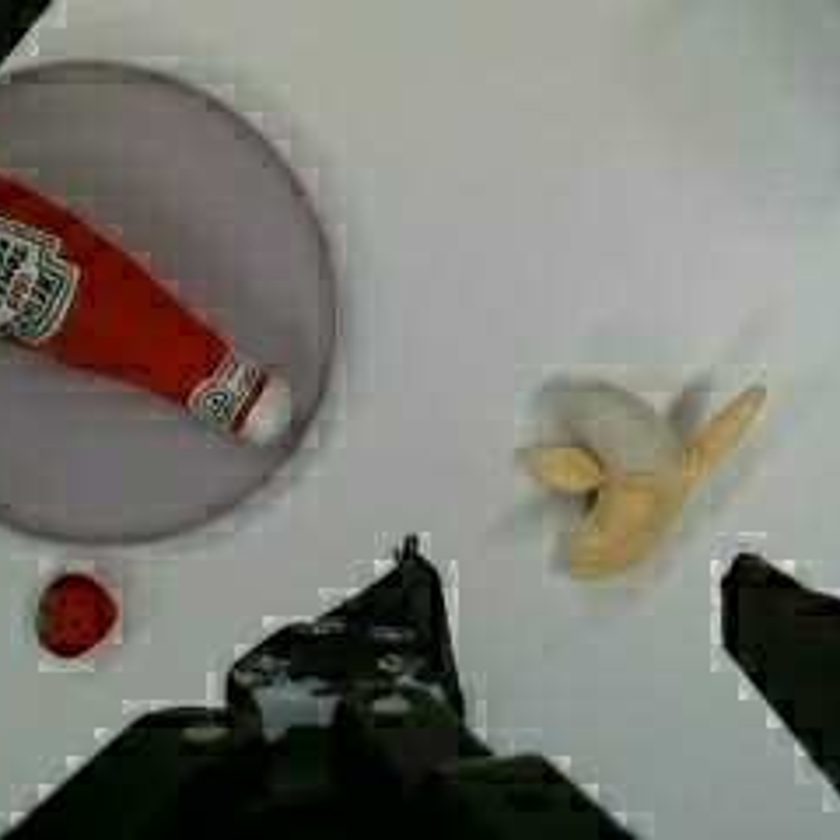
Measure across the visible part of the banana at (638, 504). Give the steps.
Actual span ≈ 8.9 cm
Opposite edges: (636, 563), (643, 399)
Span in pixels = √((643 − 636)² + (563 − 399)²) = 164 px
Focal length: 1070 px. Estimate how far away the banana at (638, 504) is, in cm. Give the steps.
Distance from the camera = focal length × actual span / span in pixels = 1070 × 8.9 / 164 = 58.1 cm
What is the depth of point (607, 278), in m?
0.59
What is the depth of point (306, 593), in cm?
58.0
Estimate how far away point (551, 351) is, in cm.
59.1
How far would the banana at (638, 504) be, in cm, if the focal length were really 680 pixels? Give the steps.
Distance from the camera = focal length × actual span / span in pixels = 680 × 8.9 / 164 = 36.9 cm
